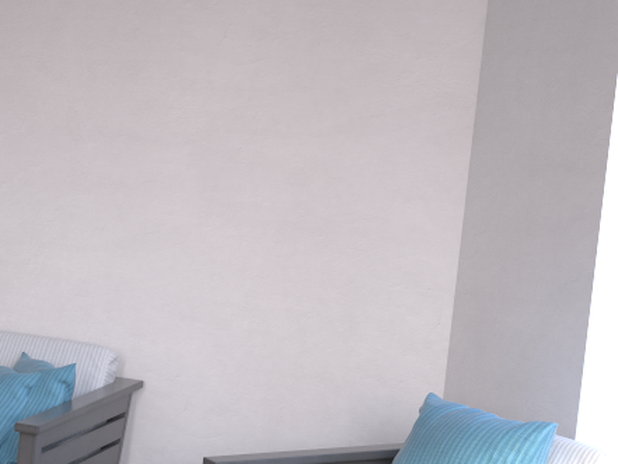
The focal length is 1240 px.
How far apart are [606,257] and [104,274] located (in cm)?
169

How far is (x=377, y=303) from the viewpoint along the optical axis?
4.01 m

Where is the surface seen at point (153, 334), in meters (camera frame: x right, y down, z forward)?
(-0.53, 0.35, 4.18)

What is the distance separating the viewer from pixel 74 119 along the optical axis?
4.26 meters

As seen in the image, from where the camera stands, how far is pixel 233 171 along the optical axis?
4128 millimetres

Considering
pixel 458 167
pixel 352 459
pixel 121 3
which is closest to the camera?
pixel 352 459

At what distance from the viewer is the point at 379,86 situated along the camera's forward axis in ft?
13.2

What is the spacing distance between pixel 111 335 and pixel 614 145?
1.78 meters

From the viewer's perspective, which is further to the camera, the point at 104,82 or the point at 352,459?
the point at 104,82

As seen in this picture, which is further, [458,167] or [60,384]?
[458,167]

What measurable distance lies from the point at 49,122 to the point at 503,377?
178 centimetres

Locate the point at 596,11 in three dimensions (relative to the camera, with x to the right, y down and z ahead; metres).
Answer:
(0.80, -0.61, 3.55)

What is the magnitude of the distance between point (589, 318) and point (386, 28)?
3.87 ft

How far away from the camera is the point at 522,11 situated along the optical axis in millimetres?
3815

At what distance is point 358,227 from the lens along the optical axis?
4028 mm

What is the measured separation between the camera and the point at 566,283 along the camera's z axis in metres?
3.54

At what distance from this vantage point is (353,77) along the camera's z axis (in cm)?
405

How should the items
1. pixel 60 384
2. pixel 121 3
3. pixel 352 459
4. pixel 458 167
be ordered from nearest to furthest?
pixel 352 459 → pixel 60 384 → pixel 458 167 → pixel 121 3

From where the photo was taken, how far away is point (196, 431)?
4133 millimetres

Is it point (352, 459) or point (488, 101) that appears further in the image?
point (488, 101)

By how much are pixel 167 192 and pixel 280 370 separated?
2.33ft

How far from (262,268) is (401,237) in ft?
1.54

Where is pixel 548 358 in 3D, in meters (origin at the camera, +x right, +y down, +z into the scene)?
(0.68, 0.36, 3.57)
